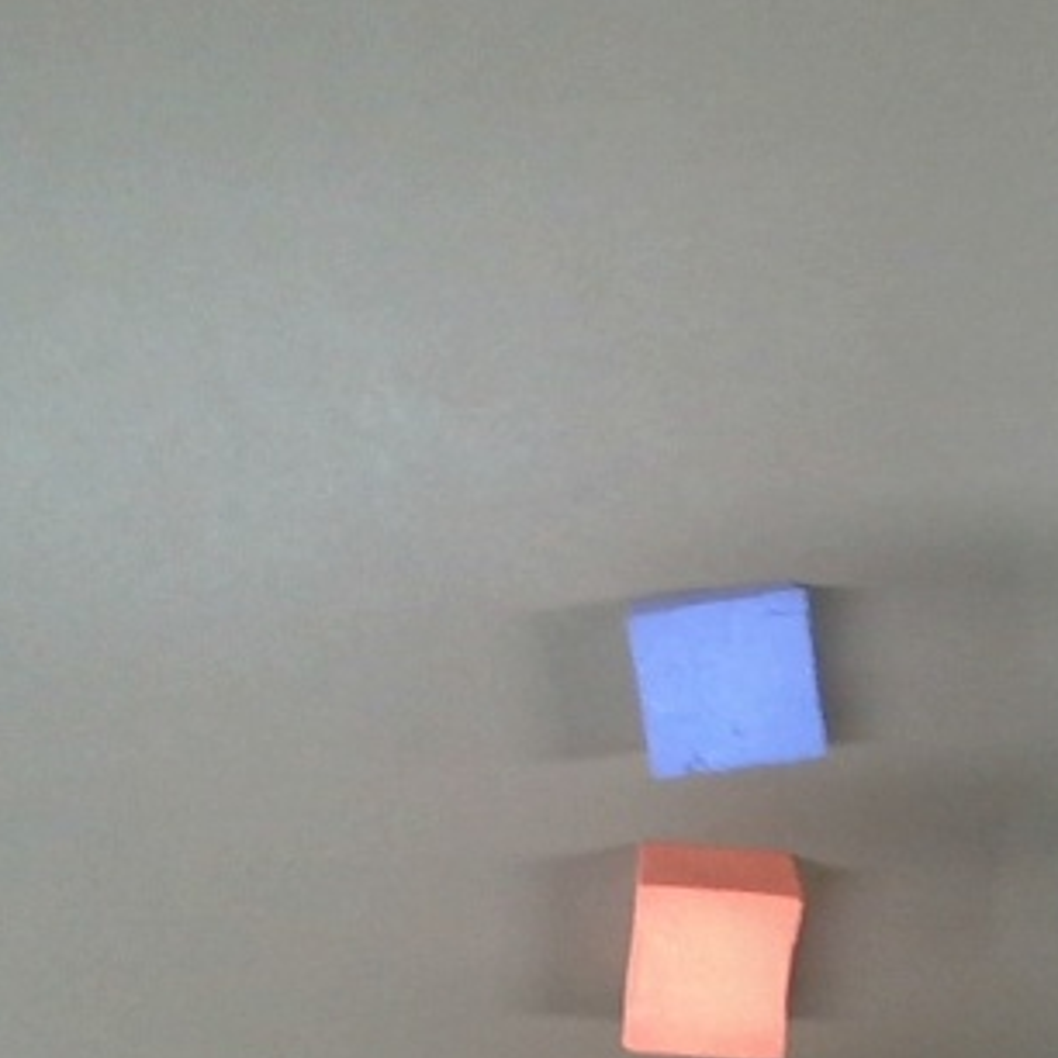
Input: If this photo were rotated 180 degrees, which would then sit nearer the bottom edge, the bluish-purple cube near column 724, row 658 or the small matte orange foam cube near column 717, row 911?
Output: The bluish-purple cube.
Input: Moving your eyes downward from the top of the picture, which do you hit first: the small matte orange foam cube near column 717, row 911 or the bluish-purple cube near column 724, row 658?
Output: The bluish-purple cube.
